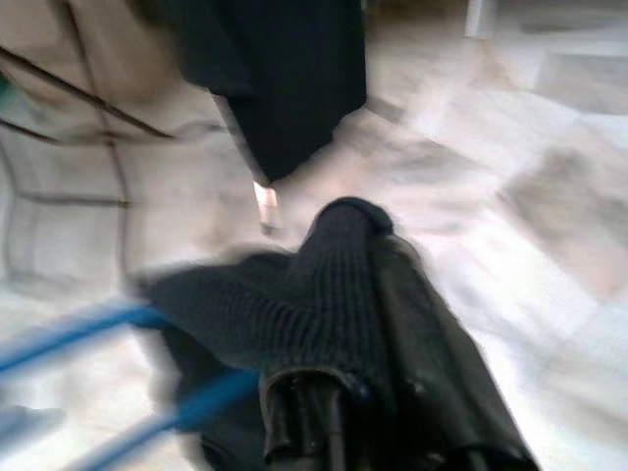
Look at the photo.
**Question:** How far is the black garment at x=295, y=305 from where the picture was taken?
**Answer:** 6.1 cm.

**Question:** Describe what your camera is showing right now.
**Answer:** A dark garment with a ribbed knit part and a shiny, leather-like part is bunched up in the foreground, with two blue bars reaching towards it from the left. Another dark piece of fabric hangs above it, and thin dark rods stand at the upper left. The floor behind is pale and patterned, and the view is blurred by motion.

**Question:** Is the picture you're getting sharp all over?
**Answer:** No, much of it is blurred.

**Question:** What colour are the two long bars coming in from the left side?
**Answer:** They are blue.

